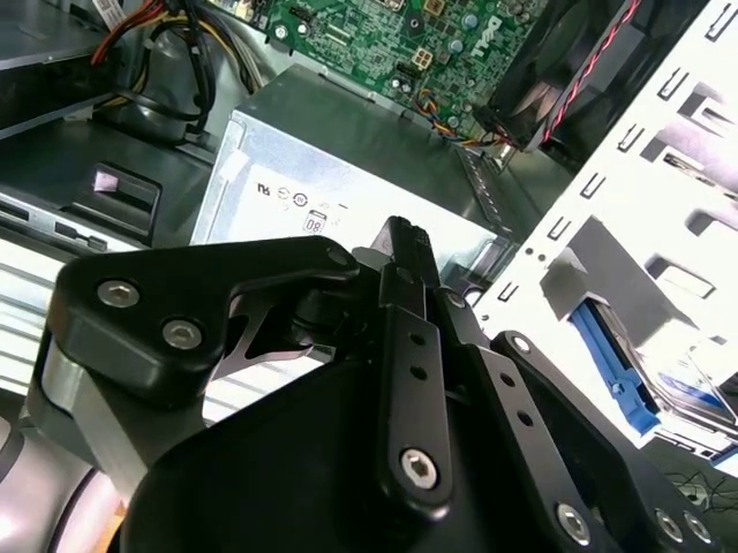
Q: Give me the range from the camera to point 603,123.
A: 18.0 cm.
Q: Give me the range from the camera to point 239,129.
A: 19.3 cm.
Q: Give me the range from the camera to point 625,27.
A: 16.5 cm.
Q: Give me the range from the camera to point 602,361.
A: 32.9 cm.
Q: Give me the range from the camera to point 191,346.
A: 7.2 cm.
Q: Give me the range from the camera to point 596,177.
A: 18.3 cm.
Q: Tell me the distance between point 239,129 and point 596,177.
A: 14.9 cm.
